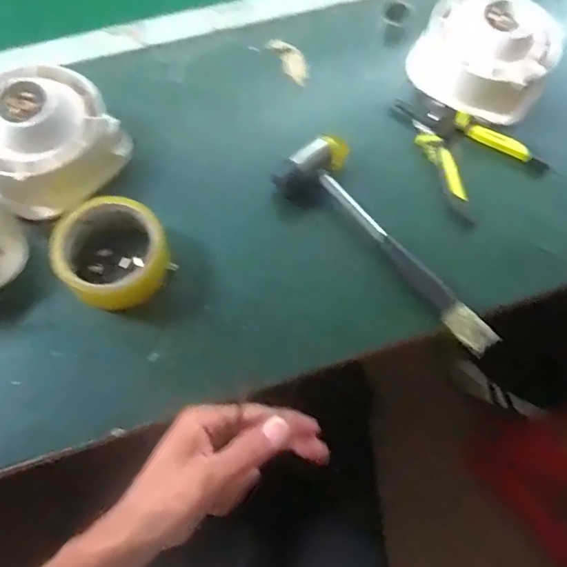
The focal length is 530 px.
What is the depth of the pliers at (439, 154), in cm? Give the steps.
Edge pixels: (391, 107), (474, 223)
Real span parallel to the image plane ≈ 14.8 cm
Apparent span = √((474 - 391)² + (223 - 107)²) = 143 px
Distance from the camera = focal length × real span / apparent span = 530 × 14.8 / 143 = 54.9 cm
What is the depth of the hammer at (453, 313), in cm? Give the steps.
Edge pixels: (307, 143), (478, 356)
Real span parallel to the image plane ≈ 25.8 cm
Apparent span = √((478 - 307)² + (356 - 143)²) = 273 px
Distance from the camera = focal length × real span / apparent span = 530 × 25.8 / 273 = 50.1 cm
